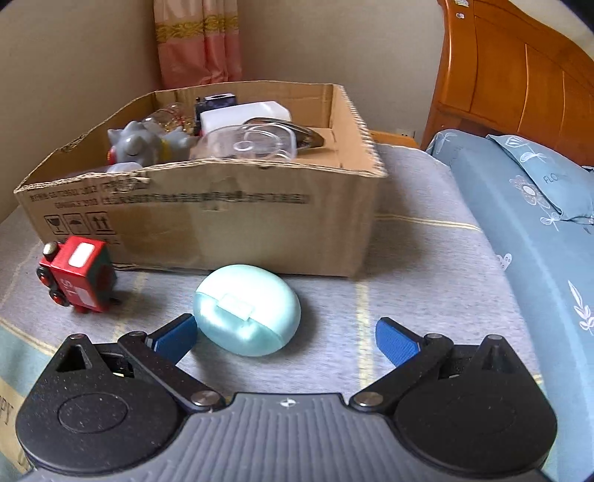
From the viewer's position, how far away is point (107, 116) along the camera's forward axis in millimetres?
480

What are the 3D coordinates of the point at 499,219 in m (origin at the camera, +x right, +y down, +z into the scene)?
(0.458, -0.077, 0.473)

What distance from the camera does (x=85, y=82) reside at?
0.370m

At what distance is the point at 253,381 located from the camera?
0.424 feet

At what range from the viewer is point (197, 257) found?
161mm

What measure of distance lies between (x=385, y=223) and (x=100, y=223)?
0.210m

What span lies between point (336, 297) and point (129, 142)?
0.621ft

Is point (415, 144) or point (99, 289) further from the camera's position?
point (415, 144)

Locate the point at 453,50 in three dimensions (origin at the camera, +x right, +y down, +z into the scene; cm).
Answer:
(52.3, -64.8, 57.8)

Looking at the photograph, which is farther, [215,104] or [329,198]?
[215,104]

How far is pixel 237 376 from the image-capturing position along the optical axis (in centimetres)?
13.1

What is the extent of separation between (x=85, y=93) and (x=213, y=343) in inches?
23.28

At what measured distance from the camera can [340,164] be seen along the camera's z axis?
0.248 m

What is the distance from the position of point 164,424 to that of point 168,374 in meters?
0.021

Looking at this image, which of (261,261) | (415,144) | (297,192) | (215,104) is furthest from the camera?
(415,144)

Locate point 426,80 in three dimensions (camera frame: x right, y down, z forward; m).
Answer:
(0.523, -0.665, 0.807)

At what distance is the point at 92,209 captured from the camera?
13.5cm

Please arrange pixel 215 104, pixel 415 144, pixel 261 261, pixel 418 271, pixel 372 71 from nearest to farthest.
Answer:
1. pixel 261 261
2. pixel 418 271
3. pixel 215 104
4. pixel 415 144
5. pixel 372 71

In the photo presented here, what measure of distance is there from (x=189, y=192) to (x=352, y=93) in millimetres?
1010

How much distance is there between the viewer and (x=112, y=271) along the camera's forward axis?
14.6 cm

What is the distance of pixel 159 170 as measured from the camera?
0.118m

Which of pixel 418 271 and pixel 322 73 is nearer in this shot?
pixel 418 271

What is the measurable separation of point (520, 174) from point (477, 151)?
0.157 meters
